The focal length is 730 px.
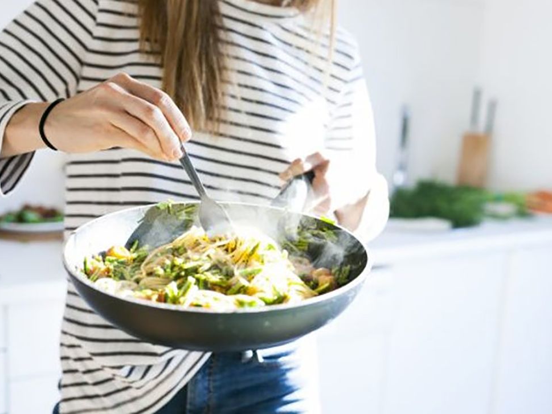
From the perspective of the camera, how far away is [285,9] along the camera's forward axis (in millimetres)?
964

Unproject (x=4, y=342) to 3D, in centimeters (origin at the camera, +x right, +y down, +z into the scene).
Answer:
(-47, 23, 129)

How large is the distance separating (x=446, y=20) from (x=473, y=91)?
269mm

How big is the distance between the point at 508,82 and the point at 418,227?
2.48 feet

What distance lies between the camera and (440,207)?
1.97 m

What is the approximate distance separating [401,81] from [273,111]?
1398 mm

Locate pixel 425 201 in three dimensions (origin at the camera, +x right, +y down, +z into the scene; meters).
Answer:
(0.41, -0.01, 2.02)

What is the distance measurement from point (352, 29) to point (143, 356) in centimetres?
147

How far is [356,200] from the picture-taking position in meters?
0.95

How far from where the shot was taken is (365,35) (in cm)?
212

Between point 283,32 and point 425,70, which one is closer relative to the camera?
point 283,32

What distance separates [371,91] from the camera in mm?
2181

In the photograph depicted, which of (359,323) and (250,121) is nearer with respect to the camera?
(250,121)

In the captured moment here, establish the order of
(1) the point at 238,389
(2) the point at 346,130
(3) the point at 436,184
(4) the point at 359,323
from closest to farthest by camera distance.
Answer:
(1) the point at 238,389, (2) the point at 346,130, (4) the point at 359,323, (3) the point at 436,184

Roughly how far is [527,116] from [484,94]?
0.19m

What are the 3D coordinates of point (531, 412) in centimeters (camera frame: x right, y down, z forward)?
(74, 60, 210)

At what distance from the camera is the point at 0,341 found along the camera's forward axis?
1281mm

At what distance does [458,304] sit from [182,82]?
1.21 metres

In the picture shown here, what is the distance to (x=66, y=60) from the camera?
0.84m

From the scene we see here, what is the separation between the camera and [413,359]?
182 cm

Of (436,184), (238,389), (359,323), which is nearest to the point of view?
(238,389)

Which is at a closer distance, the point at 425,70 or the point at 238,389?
the point at 238,389

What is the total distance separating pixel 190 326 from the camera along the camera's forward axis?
0.56m
